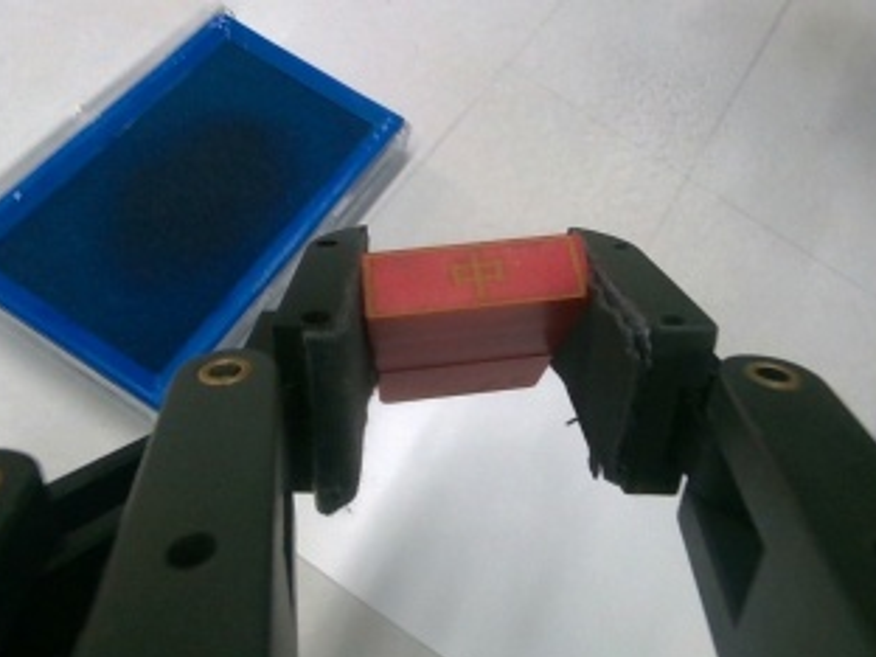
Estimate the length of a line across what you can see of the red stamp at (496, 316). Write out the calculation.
Physical size: about 3.0 cm
Endpoints: (367, 328), (585, 308)
Size in pixels = sqrt((585 - 367)^2 + (328 - 308)^2) = 219 px
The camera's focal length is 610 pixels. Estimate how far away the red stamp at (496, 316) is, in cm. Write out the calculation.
Distance from the camera = focal length * physical size / size in pixels = 610 * 3.0 / 219 = 8.4 cm
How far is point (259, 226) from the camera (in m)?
0.197
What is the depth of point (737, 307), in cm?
23.4
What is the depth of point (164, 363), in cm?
17.5
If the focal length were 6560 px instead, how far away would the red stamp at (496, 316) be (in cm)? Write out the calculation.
Distance from the camera = focal length * physical size / size in pixels = 6560 * 3.0 / 219 = 89.9 cm
